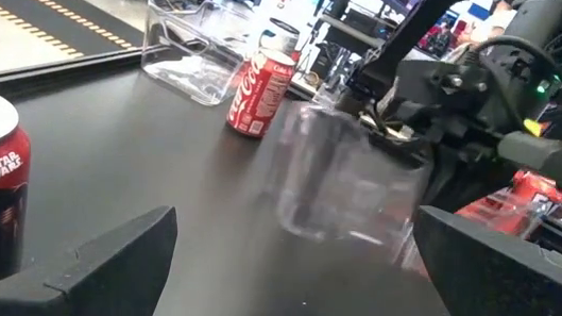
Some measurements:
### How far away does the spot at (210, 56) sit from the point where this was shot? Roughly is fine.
Approx. 54cm

